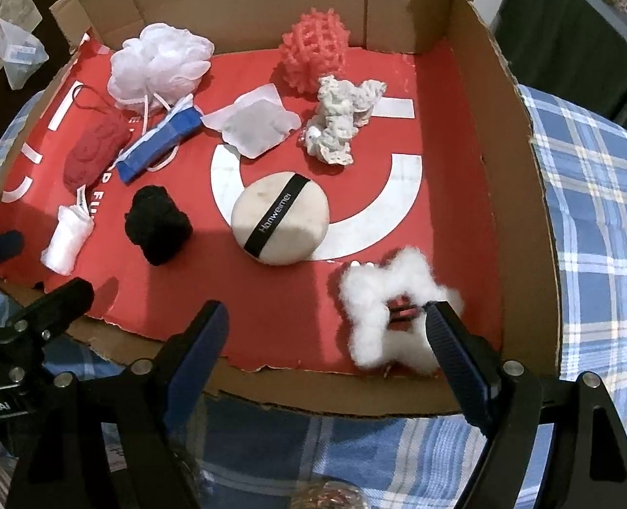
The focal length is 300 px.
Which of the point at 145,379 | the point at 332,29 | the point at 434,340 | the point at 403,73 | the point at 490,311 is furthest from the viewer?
the point at 403,73

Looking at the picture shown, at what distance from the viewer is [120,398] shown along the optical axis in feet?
0.194

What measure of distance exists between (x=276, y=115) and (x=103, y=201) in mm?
149

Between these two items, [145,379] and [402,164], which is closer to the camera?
[145,379]

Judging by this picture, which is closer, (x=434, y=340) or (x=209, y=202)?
(x=434, y=340)

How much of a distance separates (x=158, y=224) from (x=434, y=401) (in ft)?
0.518

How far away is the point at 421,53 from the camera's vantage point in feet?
0.688

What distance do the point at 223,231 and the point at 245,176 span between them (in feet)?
0.128

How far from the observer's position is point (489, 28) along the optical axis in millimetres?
739

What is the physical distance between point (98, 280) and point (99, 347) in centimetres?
7.0

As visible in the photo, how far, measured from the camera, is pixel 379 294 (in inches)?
5.40

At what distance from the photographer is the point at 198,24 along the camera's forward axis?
0.203 metres

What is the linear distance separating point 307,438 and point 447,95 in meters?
0.231

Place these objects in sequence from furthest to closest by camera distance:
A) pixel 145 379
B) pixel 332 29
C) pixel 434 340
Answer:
pixel 332 29, pixel 434 340, pixel 145 379

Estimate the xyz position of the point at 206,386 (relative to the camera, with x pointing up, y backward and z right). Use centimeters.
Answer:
(-5.5, -11.1, -4.4)

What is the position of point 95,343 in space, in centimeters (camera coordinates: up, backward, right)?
(-4.9, -12.0, -11.1)

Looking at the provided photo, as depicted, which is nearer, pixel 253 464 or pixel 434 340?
pixel 434 340

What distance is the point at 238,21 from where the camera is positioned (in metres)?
0.202

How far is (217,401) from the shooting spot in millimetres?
143

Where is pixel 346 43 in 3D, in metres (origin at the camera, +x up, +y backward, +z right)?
(0.147, -0.174, 0.022)

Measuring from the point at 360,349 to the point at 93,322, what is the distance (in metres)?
0.153

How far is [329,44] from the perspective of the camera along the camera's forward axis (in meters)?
0.156

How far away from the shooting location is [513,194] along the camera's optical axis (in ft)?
0.356
